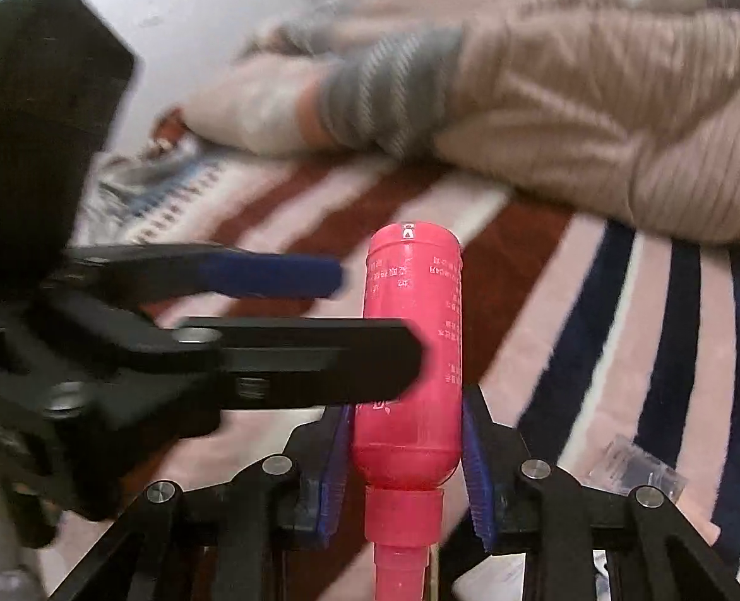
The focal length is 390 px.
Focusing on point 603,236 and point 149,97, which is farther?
point 149,97

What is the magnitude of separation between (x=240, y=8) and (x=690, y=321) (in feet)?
8.217

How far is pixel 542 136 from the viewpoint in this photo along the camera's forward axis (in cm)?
31.5

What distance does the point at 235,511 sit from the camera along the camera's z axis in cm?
6.4

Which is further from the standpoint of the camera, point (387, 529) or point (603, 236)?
point (603, 236)

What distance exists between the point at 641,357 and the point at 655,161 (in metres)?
0.191

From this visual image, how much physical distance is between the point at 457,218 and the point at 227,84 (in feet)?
1.645

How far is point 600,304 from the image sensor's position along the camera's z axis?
253 millimetres

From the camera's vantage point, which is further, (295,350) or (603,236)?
(603,236)

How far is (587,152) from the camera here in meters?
0.296

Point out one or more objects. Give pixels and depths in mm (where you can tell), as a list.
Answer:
- clear plastic box (635,472)
- white bottle (490,591): 136 mm
- pink bottle (413,436): 96 mm

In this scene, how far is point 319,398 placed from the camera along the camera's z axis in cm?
7.6

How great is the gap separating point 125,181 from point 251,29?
1899 millimetres

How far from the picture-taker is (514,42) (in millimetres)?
281

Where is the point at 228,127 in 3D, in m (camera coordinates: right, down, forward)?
(-0.233, -0.276, 0.555)

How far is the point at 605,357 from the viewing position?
221 millimetres

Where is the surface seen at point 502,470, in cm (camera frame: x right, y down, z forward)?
(2.8, 3.8, 7.6)

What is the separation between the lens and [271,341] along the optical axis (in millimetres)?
73
